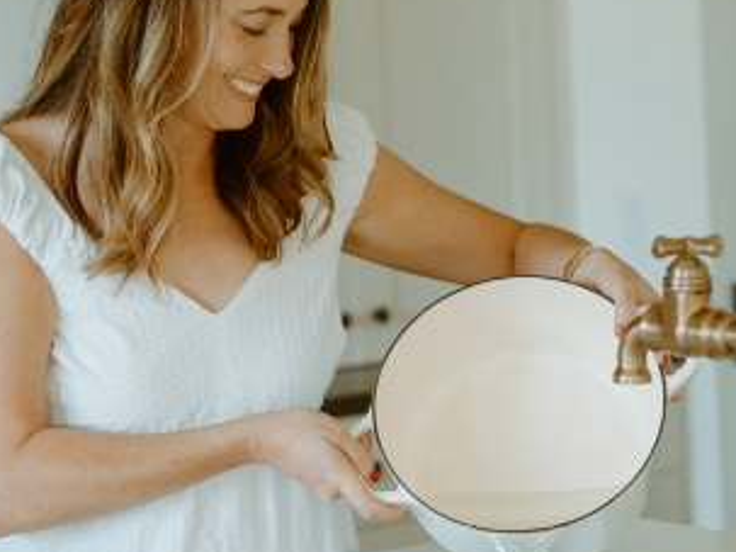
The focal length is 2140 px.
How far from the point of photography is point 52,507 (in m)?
1.89

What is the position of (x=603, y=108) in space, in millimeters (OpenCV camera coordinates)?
(391, -279, 3580)

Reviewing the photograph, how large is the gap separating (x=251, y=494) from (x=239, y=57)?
1.37 ft

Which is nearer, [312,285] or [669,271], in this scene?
[669,271]

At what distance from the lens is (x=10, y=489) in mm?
1880

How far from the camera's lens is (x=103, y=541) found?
1.99 meters

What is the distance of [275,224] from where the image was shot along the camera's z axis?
2085mm

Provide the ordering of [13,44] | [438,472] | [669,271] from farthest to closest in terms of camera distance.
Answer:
[13,44]
[438,472]
[669,271]

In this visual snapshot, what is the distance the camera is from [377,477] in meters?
1.77

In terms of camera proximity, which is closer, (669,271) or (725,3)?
(669,271)

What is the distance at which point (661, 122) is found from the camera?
3.48 metres

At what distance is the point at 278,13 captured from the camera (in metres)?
1.99

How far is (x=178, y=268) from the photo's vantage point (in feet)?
6.71

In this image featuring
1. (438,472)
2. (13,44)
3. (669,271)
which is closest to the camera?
(669,271)

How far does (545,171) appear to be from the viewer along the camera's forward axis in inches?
143

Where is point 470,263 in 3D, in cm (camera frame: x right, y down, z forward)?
(11, -1, 233)

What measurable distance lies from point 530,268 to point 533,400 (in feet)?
1.37

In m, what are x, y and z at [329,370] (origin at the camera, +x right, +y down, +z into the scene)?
(-0.04, 0.09, 2.12)

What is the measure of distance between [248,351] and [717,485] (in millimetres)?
1575

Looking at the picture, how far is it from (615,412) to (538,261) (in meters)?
0.46

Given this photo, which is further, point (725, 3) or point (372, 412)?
point (725, 3)

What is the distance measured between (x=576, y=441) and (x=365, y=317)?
1569 mm

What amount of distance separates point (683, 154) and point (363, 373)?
0.62 metres
